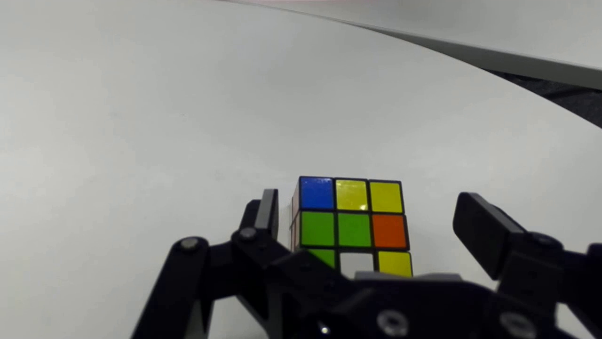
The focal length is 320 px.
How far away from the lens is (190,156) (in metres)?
0.213

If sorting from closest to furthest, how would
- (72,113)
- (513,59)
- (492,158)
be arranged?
(72,113), (492,158), (513,59)

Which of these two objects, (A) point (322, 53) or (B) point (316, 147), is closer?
(B) point (316, 147)

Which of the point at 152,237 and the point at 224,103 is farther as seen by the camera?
the point at 224,103

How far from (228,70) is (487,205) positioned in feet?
0.629

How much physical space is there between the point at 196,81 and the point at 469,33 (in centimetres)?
24.7

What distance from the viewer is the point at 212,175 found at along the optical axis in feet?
0.690

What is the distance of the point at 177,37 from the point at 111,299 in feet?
0.616

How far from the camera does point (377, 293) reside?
3.07 inches

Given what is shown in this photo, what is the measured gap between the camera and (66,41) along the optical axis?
0.775ft

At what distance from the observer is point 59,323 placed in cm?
16.9

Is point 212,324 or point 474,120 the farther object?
point 474,120

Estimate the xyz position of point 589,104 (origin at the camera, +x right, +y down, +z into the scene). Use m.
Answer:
(1.162, -0.255, 1.280)

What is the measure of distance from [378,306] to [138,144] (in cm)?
19.1

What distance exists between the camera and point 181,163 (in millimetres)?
211

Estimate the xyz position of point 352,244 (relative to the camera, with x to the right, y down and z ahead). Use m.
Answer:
(0.026, 0.035, 0.149)

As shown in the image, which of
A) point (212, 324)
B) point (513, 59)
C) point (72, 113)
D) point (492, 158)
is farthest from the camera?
point (513, 59)

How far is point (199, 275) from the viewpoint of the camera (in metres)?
0.095

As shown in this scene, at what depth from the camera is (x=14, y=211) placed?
0.616 feet

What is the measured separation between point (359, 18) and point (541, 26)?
18.3cm

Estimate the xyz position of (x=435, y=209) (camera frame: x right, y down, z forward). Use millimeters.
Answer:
(95, 28, 220)

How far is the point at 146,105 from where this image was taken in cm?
22.4

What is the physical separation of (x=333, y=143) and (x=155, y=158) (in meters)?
0.120
